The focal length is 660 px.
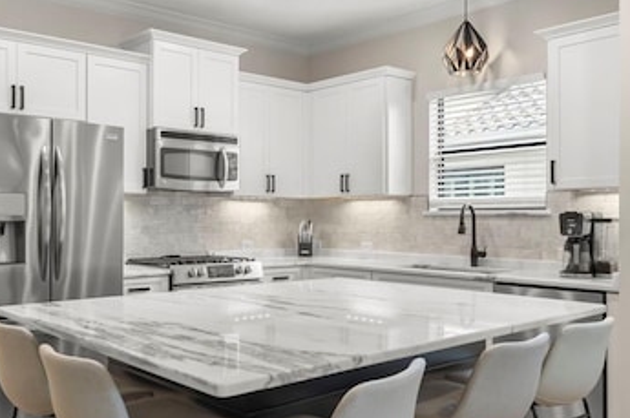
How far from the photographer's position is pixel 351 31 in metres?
5.72

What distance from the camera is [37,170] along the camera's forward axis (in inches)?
136

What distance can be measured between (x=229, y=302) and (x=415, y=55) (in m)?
3.32

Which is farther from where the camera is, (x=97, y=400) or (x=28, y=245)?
(x=28, y=245)

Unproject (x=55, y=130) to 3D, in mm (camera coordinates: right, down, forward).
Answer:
(-1446, -438, 3535)

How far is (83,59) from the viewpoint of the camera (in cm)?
425

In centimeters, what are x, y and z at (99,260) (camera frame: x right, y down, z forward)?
(-126, 30, 371)

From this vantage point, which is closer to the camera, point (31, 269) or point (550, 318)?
point (550, 318)

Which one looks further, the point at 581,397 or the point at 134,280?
the point at 134,280

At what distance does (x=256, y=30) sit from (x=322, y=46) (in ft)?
2.38

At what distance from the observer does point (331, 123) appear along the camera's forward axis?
5.62 m

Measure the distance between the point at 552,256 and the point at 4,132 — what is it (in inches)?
138

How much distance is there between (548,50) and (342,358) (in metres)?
3.15

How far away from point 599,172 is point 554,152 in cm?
31

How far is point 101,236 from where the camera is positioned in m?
3.73

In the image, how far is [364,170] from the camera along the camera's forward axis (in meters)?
5.38

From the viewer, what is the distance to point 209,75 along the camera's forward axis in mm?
4943

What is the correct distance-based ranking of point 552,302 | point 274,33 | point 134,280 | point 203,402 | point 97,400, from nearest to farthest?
point 97,400
point 203,402
point 552,302
point 134,280
point 274,33

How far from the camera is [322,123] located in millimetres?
5700

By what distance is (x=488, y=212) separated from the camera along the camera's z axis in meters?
4.91

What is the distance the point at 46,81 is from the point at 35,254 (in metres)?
1.26

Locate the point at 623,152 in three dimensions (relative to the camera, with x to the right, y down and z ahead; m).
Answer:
(1.55, -0.29, 3.55)

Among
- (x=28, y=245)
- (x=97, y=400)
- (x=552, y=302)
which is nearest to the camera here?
(x=97, y=400)
